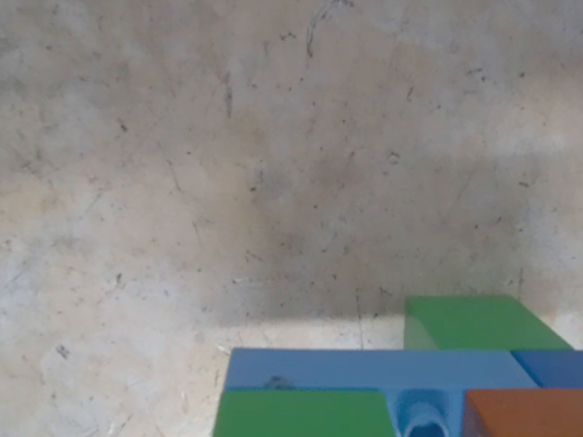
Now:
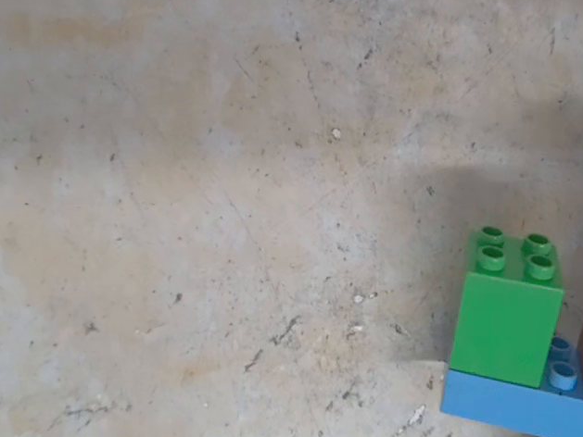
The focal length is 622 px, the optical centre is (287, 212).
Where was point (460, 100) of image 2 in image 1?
[86, 214]
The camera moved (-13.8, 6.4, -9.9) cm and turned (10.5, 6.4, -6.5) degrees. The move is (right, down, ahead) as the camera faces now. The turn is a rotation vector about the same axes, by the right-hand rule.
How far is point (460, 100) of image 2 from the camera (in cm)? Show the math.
In image 1: (86, 214)
Lens distortion: small, but non-square pixels can throw off triangulation
Estimated depth ≈ 24.8 cm
